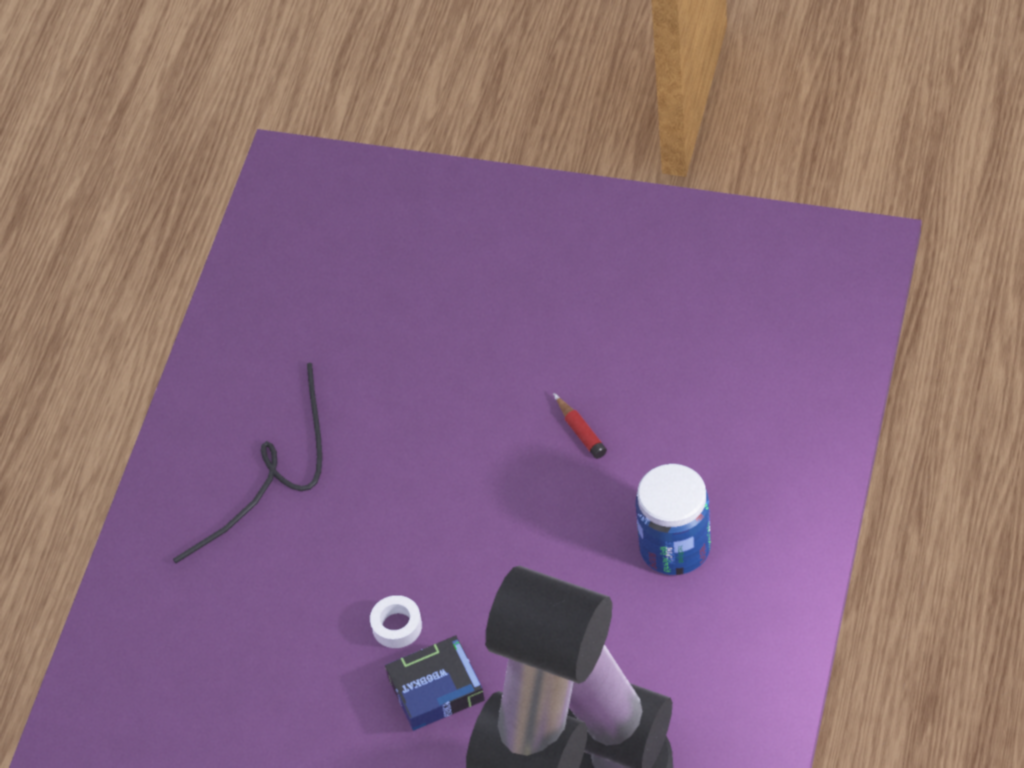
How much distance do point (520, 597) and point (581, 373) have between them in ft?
2.48

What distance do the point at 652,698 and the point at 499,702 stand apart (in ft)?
0.80

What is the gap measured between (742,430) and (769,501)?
96 millimetres

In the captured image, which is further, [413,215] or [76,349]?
[76,349]

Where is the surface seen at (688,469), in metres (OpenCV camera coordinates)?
(0.180, 0.087, 2.752)

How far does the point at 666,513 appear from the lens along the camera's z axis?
2723mm

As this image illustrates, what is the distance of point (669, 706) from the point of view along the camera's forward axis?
2.59 meters

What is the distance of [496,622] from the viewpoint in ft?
7.34

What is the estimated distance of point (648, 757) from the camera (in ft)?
8.44

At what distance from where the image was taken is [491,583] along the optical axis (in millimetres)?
2820

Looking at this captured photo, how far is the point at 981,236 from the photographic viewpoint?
4.14m

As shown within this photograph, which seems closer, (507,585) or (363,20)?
(507,585)

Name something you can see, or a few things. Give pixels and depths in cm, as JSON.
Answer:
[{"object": "marker", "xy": [582, 429], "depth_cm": 290.3}]

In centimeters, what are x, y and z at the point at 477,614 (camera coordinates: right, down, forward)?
(-3.6, 24.0, 279.9)

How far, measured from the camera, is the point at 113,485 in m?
4.01

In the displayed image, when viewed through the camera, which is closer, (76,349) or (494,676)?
(494,676)

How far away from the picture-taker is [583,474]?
9.479 feet

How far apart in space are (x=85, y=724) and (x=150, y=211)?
1676mm
